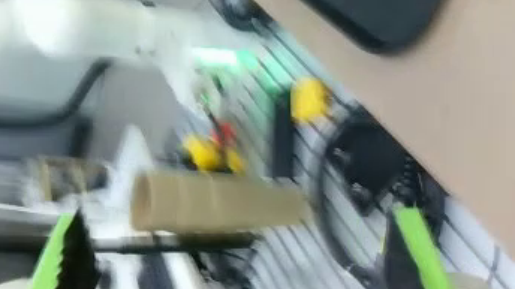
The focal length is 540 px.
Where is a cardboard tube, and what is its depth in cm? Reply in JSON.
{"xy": [172, 199], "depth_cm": 67.2}
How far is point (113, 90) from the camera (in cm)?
417.8
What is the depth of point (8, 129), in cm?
91.0
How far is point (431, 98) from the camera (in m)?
0.424
